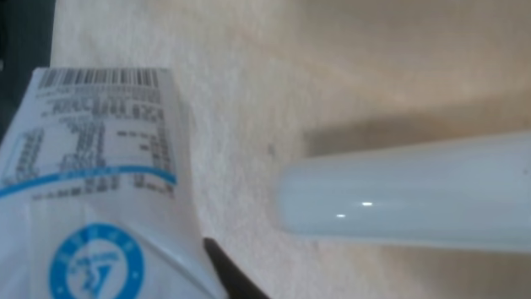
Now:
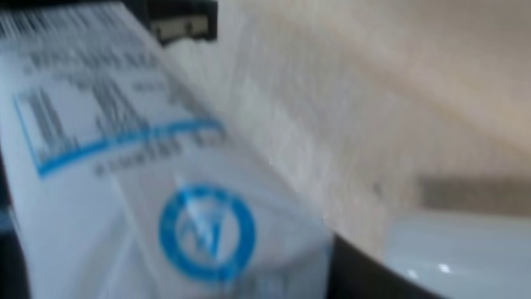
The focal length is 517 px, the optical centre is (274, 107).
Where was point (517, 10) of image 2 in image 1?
out of view
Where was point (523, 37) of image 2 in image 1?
out of view
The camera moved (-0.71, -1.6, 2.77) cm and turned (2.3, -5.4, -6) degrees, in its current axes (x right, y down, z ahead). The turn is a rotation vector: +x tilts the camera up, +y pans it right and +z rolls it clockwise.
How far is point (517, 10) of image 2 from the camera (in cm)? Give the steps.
Match in image 1: out of view, so can't triangulate
Estimated depth ≈ 20.2 cm
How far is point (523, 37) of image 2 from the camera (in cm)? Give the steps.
Match in image 1: out of view, so can't triangulate
Estimated depth ≈ 20.0 cm
